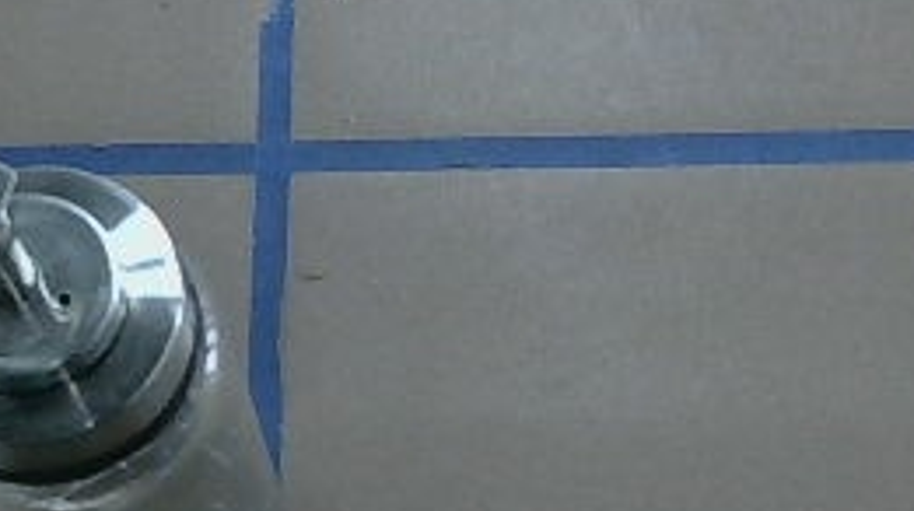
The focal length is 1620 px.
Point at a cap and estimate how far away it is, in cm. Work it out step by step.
Position in the image: (33, 320)
Edges: (23, 481), (53, 168)
Size in pixels = √((53 - 23)² + (481 - 168)²) = 314 px
True size ≈ 5.3 cm
Distance from the camera = focal length × true size / size in pixels = 1620 × 5.3 / 314 = 27.3 cm
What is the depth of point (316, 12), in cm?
48.1
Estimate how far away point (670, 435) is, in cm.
42.4
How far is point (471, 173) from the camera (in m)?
0.457
